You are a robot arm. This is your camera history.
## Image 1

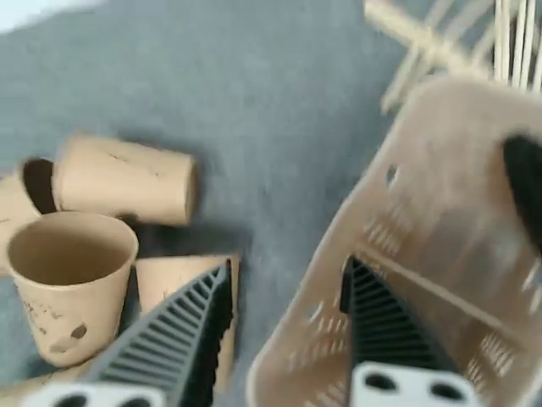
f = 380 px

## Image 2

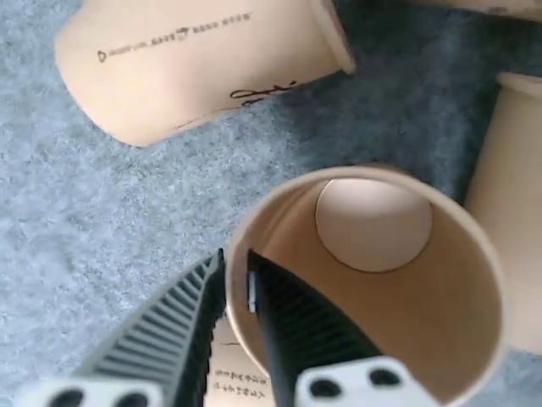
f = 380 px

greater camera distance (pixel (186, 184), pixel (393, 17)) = Pixel (186, 184)
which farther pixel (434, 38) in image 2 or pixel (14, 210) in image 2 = Pixel (14, 210) in image 2
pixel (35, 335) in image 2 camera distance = 18.9 cm
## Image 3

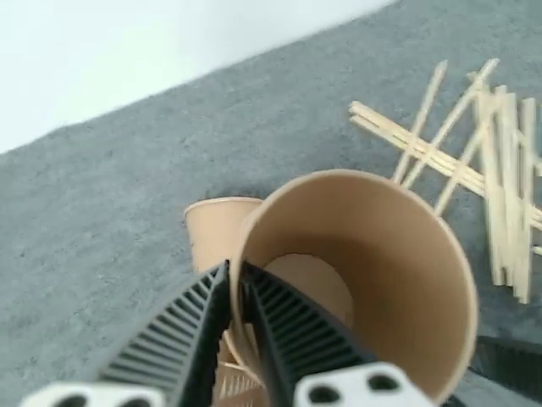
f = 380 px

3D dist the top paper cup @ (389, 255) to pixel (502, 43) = 31.4 cm
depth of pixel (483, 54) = 35.7 cm
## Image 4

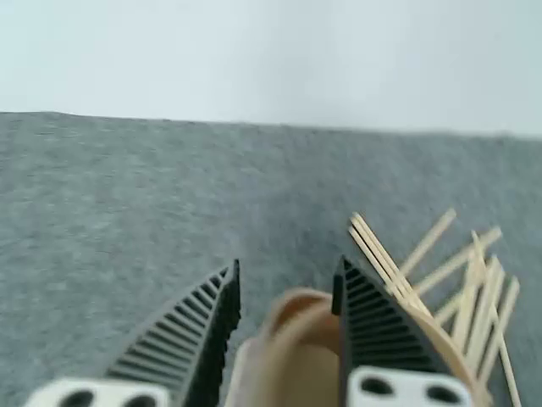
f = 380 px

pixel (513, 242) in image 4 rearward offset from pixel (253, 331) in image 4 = 8.9 cm
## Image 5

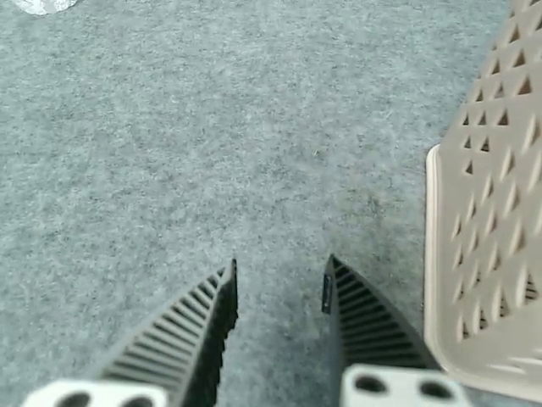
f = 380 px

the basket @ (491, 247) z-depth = 12.9 cm
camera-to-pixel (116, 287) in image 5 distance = 17.1 cm
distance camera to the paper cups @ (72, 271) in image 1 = 25.1 cm
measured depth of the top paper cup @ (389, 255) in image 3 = 15.9 cm
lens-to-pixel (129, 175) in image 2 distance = 15.0 cm
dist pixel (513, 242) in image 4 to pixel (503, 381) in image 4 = 13.5 cm
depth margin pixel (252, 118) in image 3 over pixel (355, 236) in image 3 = 18.6 cm
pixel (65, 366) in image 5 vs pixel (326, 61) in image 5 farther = Pixel (326, 61) in image 5
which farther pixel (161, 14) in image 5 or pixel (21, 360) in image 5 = Pixel (161, 14) in image 5
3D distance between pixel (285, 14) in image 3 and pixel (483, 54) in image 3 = 18.9 cm
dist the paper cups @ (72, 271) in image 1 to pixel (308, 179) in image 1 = 17.3 cm
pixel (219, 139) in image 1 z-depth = 29.6 cm
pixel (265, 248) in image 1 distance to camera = 27.9 cm
